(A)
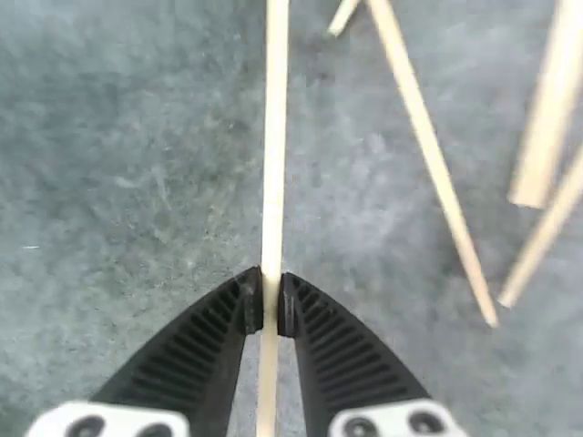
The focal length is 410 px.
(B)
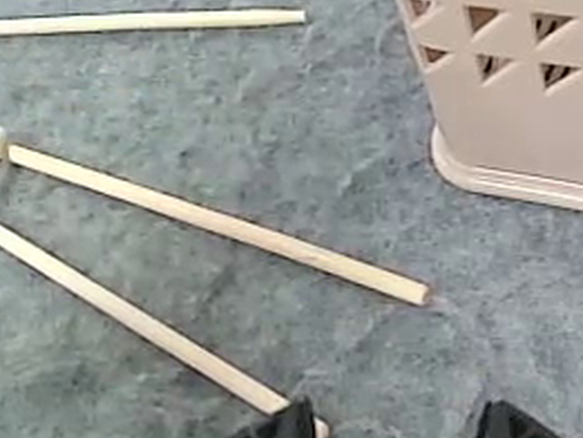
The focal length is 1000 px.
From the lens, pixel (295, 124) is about 31.7 centimeters away.
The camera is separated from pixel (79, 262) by 31.0 centimeters.
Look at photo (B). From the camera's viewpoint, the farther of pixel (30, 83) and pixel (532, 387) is pixel (30, 83).
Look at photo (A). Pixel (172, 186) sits 16.4 centimeters from the camera.
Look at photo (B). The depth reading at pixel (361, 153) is 30.1 centimeters.
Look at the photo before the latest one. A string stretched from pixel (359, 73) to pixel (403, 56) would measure 1.7 centimeters.
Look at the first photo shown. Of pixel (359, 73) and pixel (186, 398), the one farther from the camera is pixel (359, 73).
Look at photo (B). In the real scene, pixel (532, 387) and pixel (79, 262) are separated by 14.4 centimeters, point to point.
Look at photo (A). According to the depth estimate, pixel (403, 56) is 15.3 centimeters from the camera.
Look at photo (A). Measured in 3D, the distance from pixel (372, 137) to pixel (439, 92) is 3.0 centimeters.
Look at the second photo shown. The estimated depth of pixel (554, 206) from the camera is 26.8 centimeters.
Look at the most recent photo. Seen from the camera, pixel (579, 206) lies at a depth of 26.1 centimeters.
